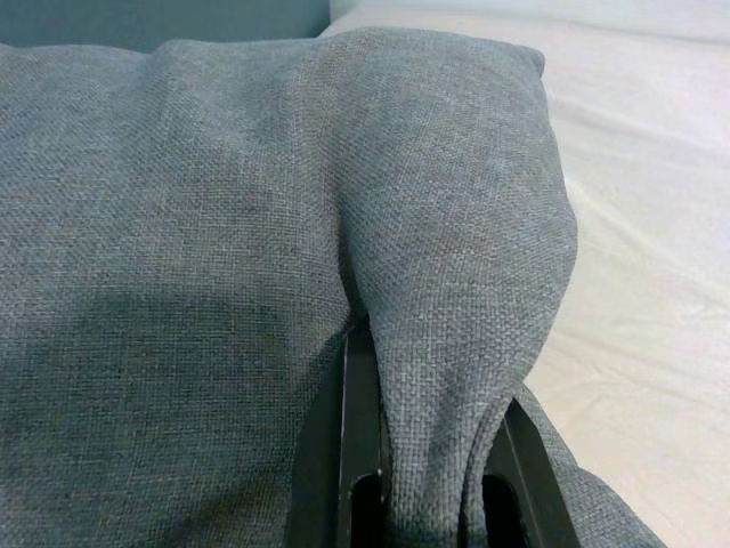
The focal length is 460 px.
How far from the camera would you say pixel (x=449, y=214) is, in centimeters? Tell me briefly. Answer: Estimated at 8.9 cm.
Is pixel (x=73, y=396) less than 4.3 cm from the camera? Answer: Nope
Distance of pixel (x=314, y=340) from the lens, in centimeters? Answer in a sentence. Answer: That's 9.7 cm.
